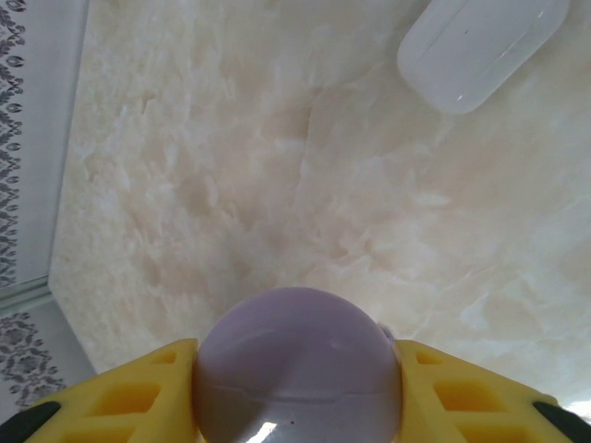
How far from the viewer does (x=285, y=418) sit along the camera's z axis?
0.073 meters

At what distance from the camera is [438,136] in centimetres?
17.5

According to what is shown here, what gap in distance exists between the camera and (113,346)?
1.742 ft

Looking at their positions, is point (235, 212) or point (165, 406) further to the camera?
point (235, 212)

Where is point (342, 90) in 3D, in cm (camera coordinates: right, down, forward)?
(2.6, -7.4, 20.1)

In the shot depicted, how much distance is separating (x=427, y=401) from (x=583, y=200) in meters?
0.132

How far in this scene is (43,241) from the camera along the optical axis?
2.025 feet

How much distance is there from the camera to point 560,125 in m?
0.145

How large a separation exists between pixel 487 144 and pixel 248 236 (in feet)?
0.575

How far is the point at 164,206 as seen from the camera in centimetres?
34.3

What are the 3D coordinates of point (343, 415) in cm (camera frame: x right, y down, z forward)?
(1.0, 3.9, 7.5)

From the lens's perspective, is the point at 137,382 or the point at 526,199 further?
the point at 526,199

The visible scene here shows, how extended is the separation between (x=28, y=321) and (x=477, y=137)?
804 mm

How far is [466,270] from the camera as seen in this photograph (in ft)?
0.601

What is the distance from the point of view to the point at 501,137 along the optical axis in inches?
6.25

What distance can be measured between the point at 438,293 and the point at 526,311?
0.041m

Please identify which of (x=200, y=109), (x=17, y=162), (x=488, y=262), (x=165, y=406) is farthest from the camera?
(x=17, y=162)

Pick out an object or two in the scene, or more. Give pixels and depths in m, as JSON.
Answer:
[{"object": "purple case", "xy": [297, 369], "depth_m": 0.073}]
